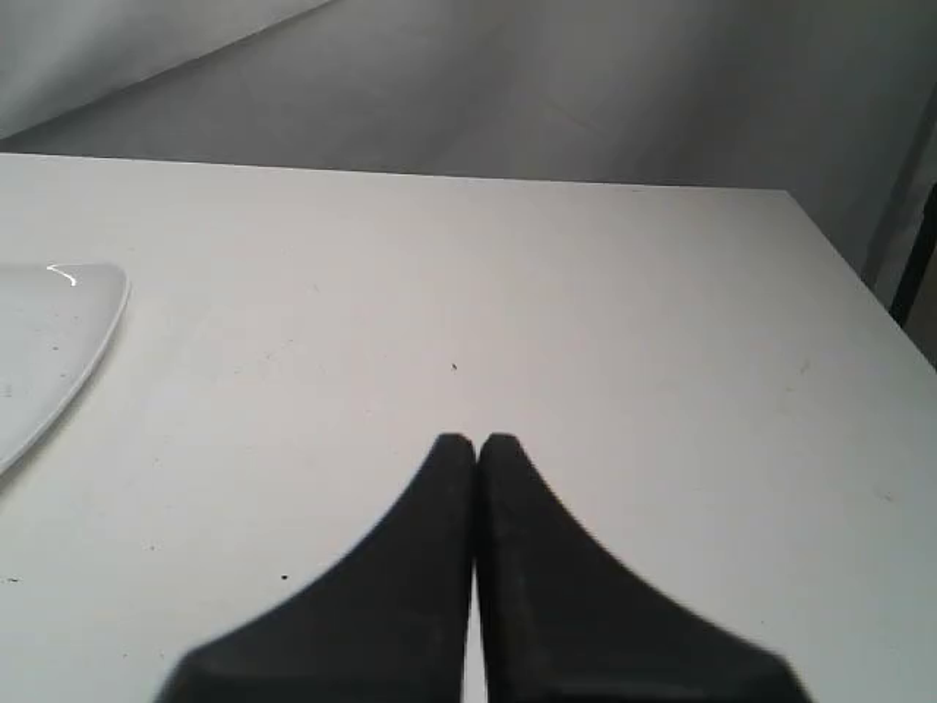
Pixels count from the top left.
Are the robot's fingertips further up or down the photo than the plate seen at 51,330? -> down
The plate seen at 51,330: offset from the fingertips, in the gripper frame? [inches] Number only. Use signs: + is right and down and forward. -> [-9.5, 3.2, 11.8]
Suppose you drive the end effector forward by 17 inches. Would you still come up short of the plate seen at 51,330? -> no
